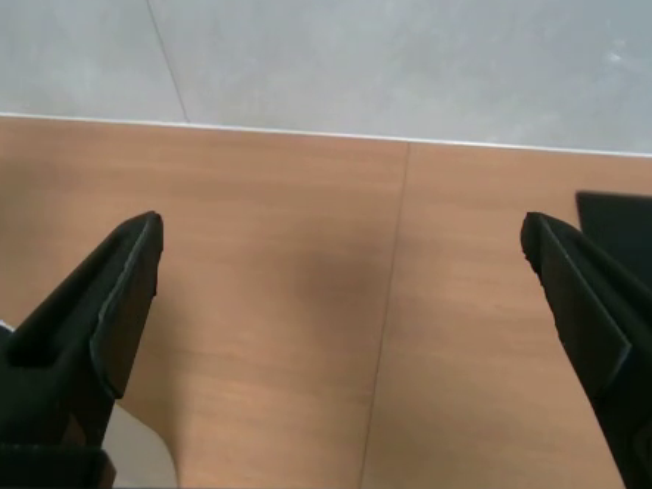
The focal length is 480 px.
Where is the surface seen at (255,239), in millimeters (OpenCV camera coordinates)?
(-82, -6, 553)

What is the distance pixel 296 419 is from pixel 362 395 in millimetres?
61

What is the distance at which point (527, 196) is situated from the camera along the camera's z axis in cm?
55.5

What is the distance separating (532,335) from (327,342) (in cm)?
19.0

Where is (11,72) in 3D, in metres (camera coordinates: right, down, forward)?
(-0.430, -0.234, 0.633)

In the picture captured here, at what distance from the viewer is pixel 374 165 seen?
0.603 metres

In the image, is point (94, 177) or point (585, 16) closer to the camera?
point (585, 16)

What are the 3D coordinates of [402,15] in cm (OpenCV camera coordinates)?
(7.9, -23.7, 49.5)

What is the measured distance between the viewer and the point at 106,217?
23.48 inches

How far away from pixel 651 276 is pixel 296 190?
38.5 cm

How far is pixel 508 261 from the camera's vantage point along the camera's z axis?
0.508 m

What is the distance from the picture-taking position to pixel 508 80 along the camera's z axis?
1.737 ft

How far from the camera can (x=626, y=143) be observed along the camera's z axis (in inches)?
22.21

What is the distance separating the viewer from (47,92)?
64.9 centimetres

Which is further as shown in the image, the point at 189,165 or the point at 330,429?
the point at 189,165

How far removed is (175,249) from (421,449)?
1.107 ft

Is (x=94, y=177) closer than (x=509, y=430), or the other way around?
(x=509, y=430)

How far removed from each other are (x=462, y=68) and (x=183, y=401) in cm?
44.8

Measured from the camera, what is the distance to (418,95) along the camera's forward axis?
22.10 inches

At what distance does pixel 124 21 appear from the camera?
0.550 meters

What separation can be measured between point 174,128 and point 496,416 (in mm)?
540
